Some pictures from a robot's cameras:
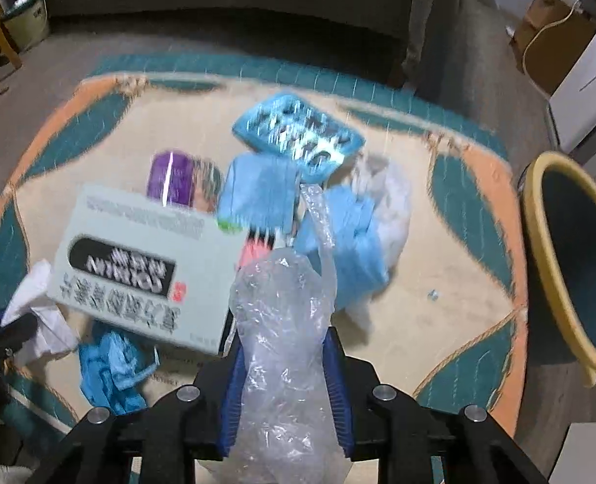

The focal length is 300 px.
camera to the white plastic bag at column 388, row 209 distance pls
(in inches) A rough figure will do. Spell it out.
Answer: Seven inches.
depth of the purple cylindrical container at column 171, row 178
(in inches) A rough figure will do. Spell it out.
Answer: Seven inches.
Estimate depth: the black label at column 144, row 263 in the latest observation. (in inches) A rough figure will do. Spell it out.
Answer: Six inches.
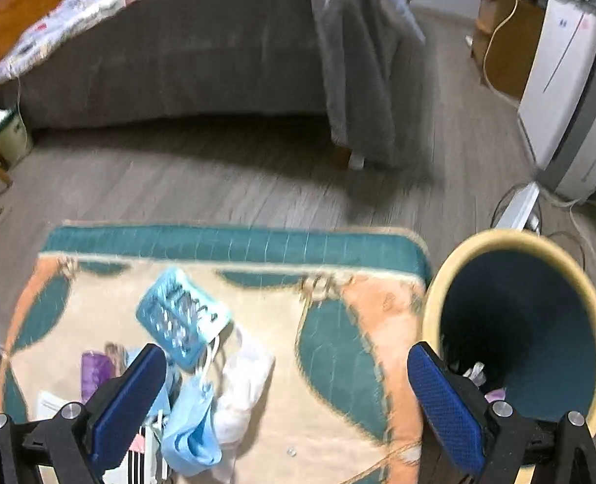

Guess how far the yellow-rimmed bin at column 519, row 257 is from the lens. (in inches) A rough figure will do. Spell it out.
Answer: Eleven inches.
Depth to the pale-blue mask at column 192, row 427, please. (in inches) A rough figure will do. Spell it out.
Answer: Seven inches.
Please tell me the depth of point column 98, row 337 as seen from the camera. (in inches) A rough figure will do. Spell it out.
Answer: Ten inches.
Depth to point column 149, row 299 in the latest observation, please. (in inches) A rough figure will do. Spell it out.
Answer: Eleven inches.
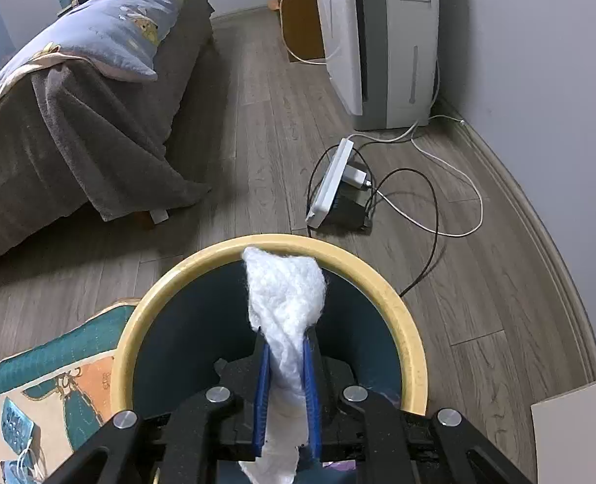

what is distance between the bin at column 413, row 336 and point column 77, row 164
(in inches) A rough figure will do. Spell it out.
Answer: Twenty-three inches.
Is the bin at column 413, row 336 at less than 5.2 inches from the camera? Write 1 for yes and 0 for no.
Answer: 0
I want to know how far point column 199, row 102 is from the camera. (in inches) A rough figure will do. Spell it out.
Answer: Forty-two inches.
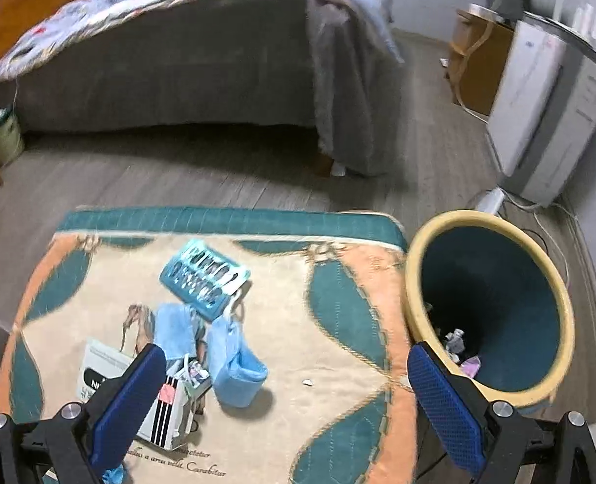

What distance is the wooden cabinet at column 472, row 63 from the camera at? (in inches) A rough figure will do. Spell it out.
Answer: Forty-one inches.
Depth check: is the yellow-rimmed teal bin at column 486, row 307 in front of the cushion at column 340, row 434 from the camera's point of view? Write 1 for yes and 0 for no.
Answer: 0
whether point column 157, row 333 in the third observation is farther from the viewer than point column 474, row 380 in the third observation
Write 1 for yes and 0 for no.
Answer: 0
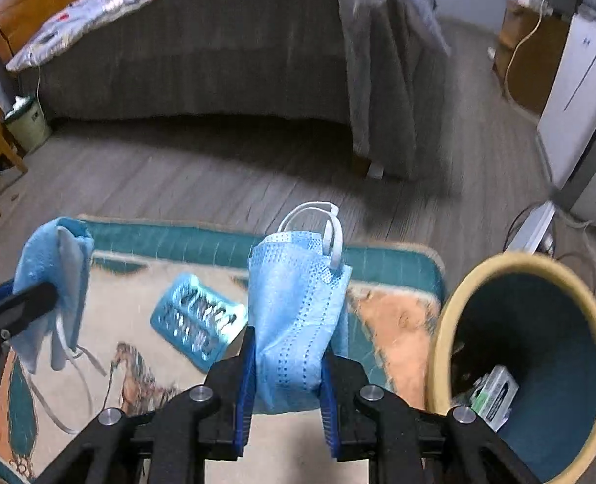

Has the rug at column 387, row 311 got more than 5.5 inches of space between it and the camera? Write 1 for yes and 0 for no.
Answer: 1
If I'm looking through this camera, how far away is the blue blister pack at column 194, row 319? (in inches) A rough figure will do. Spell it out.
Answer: Eleven inches.
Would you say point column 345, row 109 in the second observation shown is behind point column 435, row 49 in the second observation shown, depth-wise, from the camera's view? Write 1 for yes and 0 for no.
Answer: 0
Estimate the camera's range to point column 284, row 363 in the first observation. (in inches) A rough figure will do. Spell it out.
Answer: Four inches.
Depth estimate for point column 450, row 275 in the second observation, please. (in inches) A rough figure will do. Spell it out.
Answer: Ten inches.
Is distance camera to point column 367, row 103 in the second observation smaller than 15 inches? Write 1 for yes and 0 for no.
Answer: 0
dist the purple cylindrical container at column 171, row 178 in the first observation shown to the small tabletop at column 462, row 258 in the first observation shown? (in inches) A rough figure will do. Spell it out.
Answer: Nine inches.
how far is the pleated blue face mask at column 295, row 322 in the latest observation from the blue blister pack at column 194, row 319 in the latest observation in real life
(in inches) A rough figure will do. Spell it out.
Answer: Eight inches.
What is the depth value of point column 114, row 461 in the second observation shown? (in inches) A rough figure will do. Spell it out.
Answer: Two inches.
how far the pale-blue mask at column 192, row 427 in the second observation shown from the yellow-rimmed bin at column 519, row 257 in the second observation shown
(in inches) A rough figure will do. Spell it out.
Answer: Fourteen inches.
